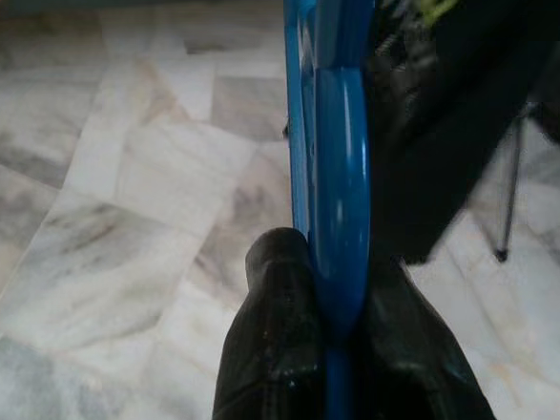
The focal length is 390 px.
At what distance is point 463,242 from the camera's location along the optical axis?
89.8 centimetres

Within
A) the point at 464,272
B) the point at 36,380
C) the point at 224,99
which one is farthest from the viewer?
the point at 224,99

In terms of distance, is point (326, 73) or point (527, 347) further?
point (527, 347)

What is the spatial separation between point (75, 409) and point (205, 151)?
0.597m

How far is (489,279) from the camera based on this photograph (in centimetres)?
85.7

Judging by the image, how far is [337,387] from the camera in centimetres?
6.4

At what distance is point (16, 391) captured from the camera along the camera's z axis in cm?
66.3

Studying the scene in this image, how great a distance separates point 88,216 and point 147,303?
0.249 metres

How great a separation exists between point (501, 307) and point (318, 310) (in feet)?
3.010

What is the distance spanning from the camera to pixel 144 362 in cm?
70.4

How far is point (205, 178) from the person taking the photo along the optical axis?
927 millimetres

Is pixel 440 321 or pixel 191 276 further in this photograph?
pixel 191 276

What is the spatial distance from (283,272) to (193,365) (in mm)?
715

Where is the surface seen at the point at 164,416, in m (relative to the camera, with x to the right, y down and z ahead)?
(-0.197, 0.353, 0.658)

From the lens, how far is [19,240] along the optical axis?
2.672 feet

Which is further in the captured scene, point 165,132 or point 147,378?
point 165,132

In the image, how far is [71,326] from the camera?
73.0cm

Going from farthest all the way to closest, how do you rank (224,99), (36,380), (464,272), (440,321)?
1. (224,99)
2. (464,272)
3. (36,380)
4. (440,321)

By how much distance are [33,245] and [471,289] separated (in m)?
0.942

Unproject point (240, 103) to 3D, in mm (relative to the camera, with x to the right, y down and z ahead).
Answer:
(-109, -294, 1072)

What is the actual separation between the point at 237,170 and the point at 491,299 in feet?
2.129

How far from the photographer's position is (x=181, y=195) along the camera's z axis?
35.29 inches

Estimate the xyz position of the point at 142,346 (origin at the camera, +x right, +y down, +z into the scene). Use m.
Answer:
(-0.256, 0.254, 0.719)
